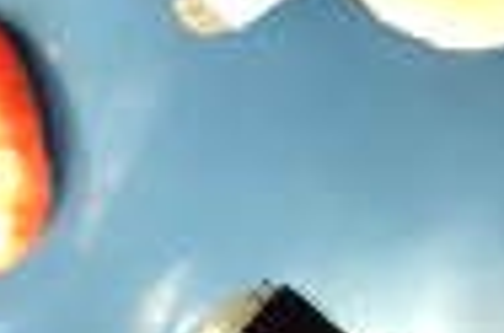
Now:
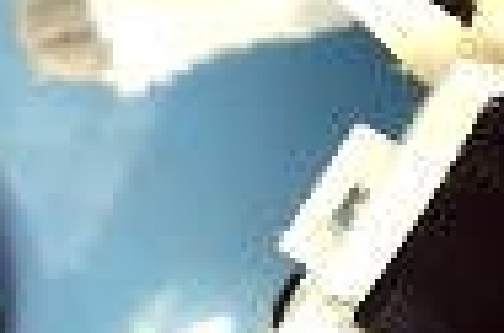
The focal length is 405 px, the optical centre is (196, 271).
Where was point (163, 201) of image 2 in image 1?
[180, 66]
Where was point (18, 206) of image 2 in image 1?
[78, 85]
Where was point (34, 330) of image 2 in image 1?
[84, 177]
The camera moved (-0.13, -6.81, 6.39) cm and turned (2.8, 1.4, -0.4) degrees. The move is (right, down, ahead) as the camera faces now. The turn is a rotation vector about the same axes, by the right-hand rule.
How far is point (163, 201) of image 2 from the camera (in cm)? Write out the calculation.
Match in image 1: (180, 66)
Lens distortion: too large to triangulate
Depth ≈ 12.4 cm
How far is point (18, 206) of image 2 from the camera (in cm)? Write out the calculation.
Match in image 1: (78, 85)
Lens distortion: too large to triangulate
Depth ≈ 14.7 cm
